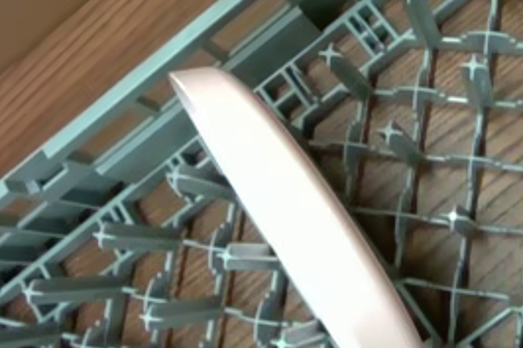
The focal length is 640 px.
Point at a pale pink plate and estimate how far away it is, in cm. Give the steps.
Location: (303, 242)
Edge pixels: (279, 259), (347, 213)
Size in the image = √((347 - 279)² + (259 - 213)²) = 82 px
Real size ≈ 2.7 cm
Distance from the camera = focal length · real size / size in the image = 640 · 2.7 / 82 = 21.1 cm
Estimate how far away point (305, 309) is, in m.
0.394
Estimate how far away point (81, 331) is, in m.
0.432
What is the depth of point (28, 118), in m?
0.477
